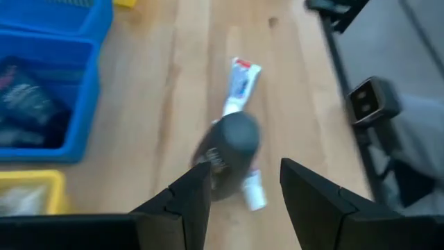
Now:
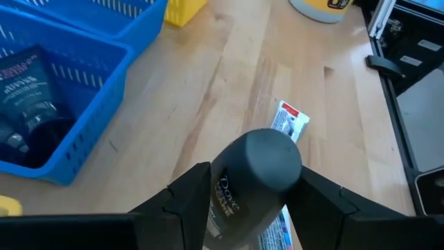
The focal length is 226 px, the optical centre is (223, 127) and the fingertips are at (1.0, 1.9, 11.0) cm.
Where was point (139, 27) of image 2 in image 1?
[95, 19]
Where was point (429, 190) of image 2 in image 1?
[356, 102]
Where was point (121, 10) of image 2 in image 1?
[71, 1]
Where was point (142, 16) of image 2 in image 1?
[95, 9]
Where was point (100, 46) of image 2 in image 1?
[69, 45]
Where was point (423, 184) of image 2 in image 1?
[353, 99]
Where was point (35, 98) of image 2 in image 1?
[34, 100]
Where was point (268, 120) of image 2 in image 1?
[226, 76]
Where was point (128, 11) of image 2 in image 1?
[79, 1]
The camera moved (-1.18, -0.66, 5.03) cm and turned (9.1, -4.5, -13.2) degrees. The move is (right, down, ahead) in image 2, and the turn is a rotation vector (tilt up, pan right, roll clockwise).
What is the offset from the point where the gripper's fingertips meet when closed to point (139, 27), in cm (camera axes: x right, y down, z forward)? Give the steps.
Match in image 1: (95, 19)
Lens distortion: small, but there's too little parallax to triangulate reliably
Estimated depth ≈ 20.6 cm
Right of the camera ≈ -7.8 cm
Down from the camera ≈ -9.2 cm
Offset = (right, down, depth) - fingertips = (-7.8, -9.2, 20.6) - (1.0, 1.9, 11.0) = (-8.8, -11.1, 9.6) cm
If I closed now, would that point be between the fingertips? no
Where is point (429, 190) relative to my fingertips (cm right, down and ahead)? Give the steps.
Match in image 1: (356, 102)
Lens distortion: small
Without the rotation = (356, 102) rotated by (-9.1, 4.5, 13.2) degrees = (380, 172)
Disparity in x = 380 - 429 = -49 px
Pixels from centre = 380 - 223 = 157 px
Depth = (focal length × move right - pixels from centre × move ahead) / disparity = (226 × (-1.18) - 157 × 5.03) / (-49) = (-266.68 - 789.71) / (-49) = -1056.39 / (-49) = 21.6 cm
Right of the camera ≈ 20.0 cm
Down from the camera ≈ 6.2 cm
Offset = (right, down, depth) - fingertips = (20.0, 6.2, 21.6) - (1.0, 1.9, 11.0) = (19.0, 4.3, 10.6) cm
If I closed now, would that point be between the fingertips? no
